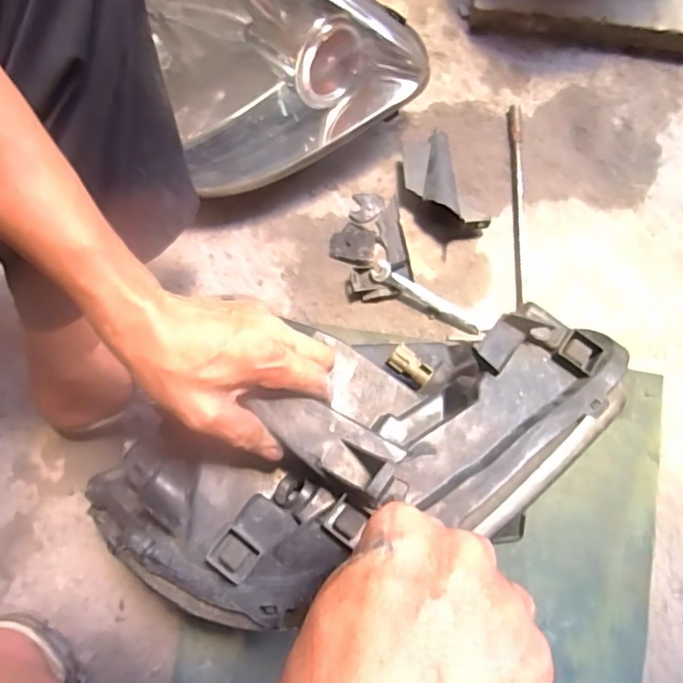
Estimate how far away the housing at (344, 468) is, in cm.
38.4
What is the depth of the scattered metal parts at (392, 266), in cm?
63.8
